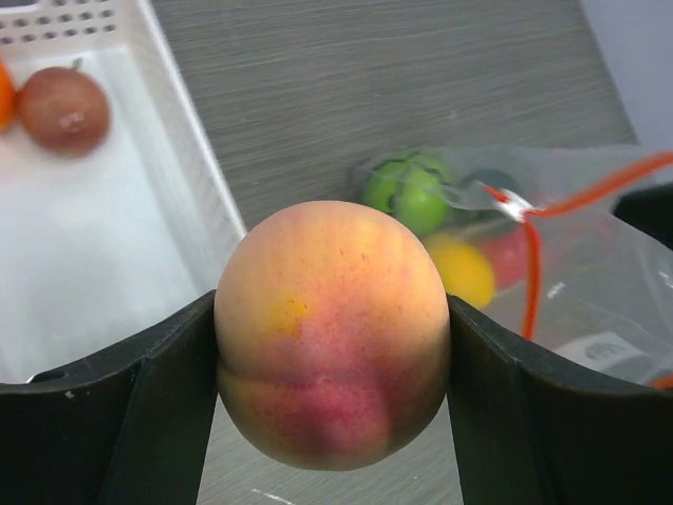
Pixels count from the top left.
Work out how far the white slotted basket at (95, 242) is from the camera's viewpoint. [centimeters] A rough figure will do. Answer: The camera is 33 cm from the white slotted basket at (95, 242).
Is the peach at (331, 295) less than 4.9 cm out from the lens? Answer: No
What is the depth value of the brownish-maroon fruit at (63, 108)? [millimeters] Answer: Its depth is about 285 mm.
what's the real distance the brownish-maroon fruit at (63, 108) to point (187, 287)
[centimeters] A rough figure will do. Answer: approx 16 cm
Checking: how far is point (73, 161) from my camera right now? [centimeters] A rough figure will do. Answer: The depth is 33 cm.
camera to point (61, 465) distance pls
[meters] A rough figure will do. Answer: Estimated at 0.06 m.
